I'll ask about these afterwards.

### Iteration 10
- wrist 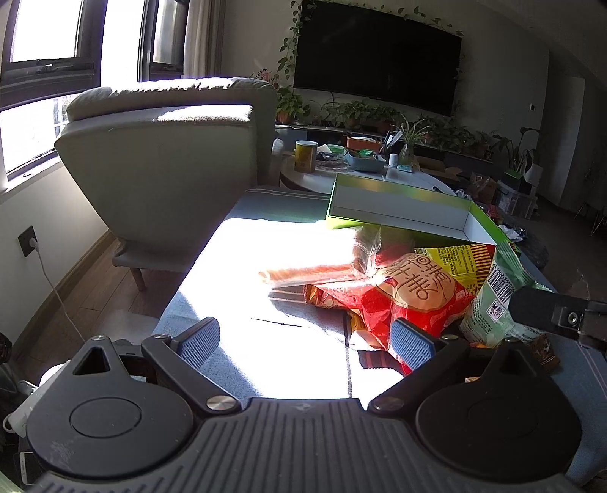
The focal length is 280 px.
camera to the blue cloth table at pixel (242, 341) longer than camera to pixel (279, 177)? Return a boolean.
false
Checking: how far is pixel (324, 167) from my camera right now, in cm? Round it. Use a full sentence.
In this image, the depth of pixel (324, 167) is roughly 111 centimetres.
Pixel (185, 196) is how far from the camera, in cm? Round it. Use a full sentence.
Pixel (185, 196) lies at roughly 65 centimetres from the camera.

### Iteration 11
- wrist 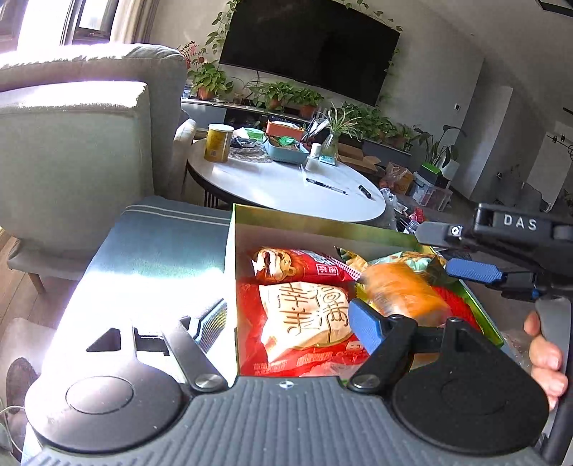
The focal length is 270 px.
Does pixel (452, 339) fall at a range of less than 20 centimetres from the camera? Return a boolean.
true
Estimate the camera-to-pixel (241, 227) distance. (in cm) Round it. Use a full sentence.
Relative to the camera, pixel (241, 227) sits at a depth of 29 centimetres.
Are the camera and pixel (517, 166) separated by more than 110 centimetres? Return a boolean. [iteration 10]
true
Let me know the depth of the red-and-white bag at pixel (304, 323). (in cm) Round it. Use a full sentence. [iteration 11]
The camera is separated from the red-and-white bag at pixel (304, 323) by 19 centimetres.
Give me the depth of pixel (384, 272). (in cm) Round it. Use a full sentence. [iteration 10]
The range from the camera to pixel (384, 272) is 23 centimetres.
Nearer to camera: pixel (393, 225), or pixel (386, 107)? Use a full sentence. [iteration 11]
Of pixel (393, 225) and pixel (386, 107), the shallower in depth is pixel (393, 225).
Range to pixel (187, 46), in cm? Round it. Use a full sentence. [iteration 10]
Pixel (187, 46) appears at a camera distance of 162 centimetres.
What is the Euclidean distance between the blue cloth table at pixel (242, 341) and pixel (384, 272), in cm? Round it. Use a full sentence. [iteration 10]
The segment joining the blue cloth table at pixel (242, 341) and pixel (384, 272) has a length of 14 centimetres.
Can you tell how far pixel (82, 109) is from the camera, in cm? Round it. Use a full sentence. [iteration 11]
The distance between the lens and pixel (82, 109) is 25 centimetres.
